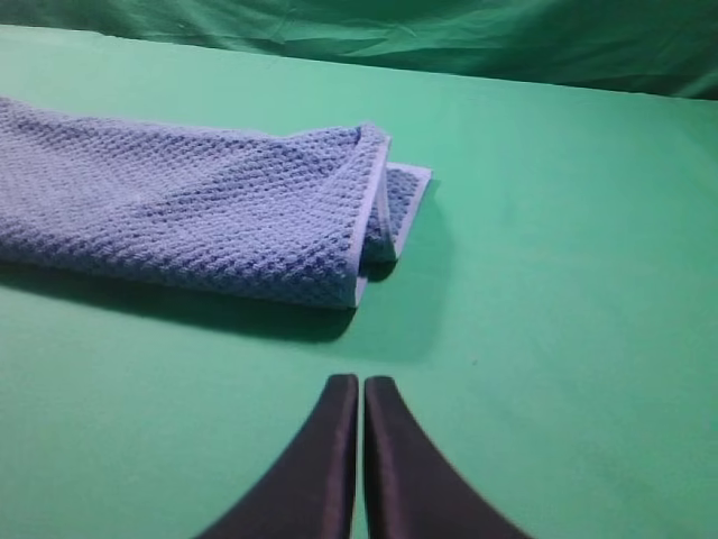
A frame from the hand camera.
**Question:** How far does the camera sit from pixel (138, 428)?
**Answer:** Roughly 30.7 cm.

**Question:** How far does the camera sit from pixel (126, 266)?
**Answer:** Roughly 35.8 cm.

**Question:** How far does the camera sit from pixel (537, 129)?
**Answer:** Roughly 57.5 cm.

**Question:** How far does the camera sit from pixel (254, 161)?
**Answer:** Roughly 47.3 cm.

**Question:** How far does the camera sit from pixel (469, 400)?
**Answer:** Roughly 33.3 cm.

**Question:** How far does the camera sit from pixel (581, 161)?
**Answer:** Roughly 53.3 cm.

